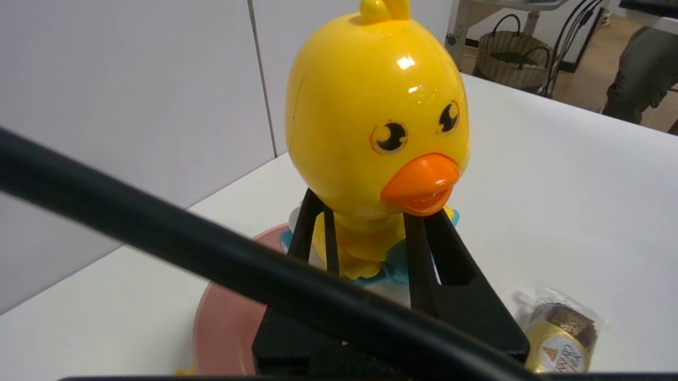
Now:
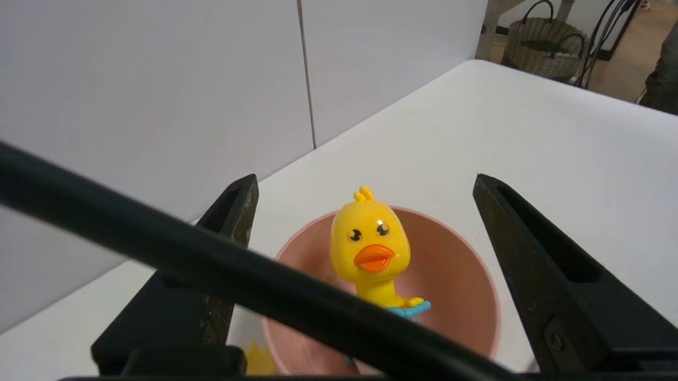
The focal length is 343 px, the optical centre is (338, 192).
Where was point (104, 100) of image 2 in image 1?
[24, 105]
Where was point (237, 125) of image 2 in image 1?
[186, 133]
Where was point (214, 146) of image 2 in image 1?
[160, 155]
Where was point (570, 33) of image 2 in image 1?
[536, 46]
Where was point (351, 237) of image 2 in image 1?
moved
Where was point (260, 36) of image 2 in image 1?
[207, 40]
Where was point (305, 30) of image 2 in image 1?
[257, 36]
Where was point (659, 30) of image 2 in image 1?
[618, 45]
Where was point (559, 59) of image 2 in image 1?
[526, 70]
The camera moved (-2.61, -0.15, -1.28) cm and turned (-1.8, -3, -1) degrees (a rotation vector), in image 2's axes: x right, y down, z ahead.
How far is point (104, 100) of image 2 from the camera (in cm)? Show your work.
In image 1: (24, 105)
Lens distortion: small
With the camera's turn undone = (24, 105) rotated by (1.8, 3, 1) degrees = (55, 92)
Parallax in x = 55 - 104 = -49 px
Pixels from centre = 55 - 338 = -283 px
Depth = (focal length * move right - pixels from centre * move ahead) / parallax = (343 * (-2.61) - (-283) * (-1.28)) / (-49) = (-895.23 - 362.24) / (-49) = -1257.47 / (-49) = 25.7 cm
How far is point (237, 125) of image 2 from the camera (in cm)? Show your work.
In image 1: (186, 133)
Lens distortion: small
With the camera's turn undone = (186, 133) rotated by (1.8, 3, 1) degrees = (207, 121)
Parallax in x = 207 - 237 = -30 px
Pixels from centre = 207 - 338 = -131 px
Depth = (focal length * move right - pixels from centre * move ahead) / parallax = (343 * (-2.61) - (-131) * (-1.28)) / (-30) = (-895.23 - 167.68) / (-30) = -1062.91 / (-30) = 35.4 cm
